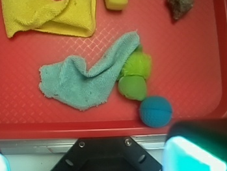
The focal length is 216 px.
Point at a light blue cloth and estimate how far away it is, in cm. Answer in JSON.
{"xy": [83, 78], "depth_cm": 27.4}
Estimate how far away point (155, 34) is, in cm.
29.7
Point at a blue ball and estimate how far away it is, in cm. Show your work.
Position in the image: (156, 111)
Edge pixels: (139, 111), (172, 111)
Size in pixels = 172 − 139 = 33 px
Real size ≈ 4.0 cm
Distance from the camera = focal length × real size ÷ size in pixels = 216 × 4.0 ÷ 33 = 26.2 cm
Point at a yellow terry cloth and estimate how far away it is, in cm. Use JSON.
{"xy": [43, 8], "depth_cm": 26.7}
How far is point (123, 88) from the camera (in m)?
0.26
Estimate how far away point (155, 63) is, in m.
0.29
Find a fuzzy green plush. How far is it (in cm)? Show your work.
Position in the image: (134, 79)
Edge pixels: (130, 98), (140, 45)
Size in pixels = √((140 − 130)² + (98 − 45)²) = 54 px
Real size ≈ 6.8 cm
Distance from the camera = focal length × real size ÷ size in pixels = 216 × 6.8 ÷ 54 = 27.2 cm
